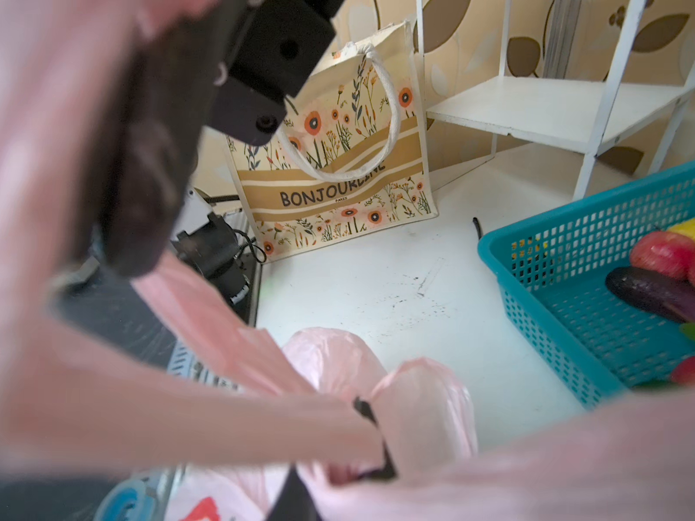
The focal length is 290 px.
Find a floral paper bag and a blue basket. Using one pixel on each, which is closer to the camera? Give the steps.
Floral paper bag: pixel (308, 214), depth ≈ 53.1 cm
Blue basket: pixel (606, 346), depth ≈ 32.5 cm
Comparison: 32.5 < 53.1
Answer: blue basket
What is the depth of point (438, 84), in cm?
66.3
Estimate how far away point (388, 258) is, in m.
0.51
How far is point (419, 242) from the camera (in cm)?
52.9
